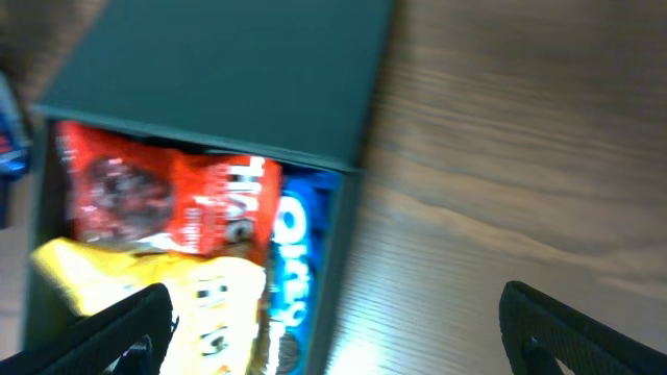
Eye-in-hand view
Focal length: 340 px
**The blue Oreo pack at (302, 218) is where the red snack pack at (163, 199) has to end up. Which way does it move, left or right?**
Right.

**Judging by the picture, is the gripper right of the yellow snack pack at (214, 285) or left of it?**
Right.

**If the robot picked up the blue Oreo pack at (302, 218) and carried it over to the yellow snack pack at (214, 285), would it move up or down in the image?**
Down.

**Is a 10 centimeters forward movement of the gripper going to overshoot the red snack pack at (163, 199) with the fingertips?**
Nope.

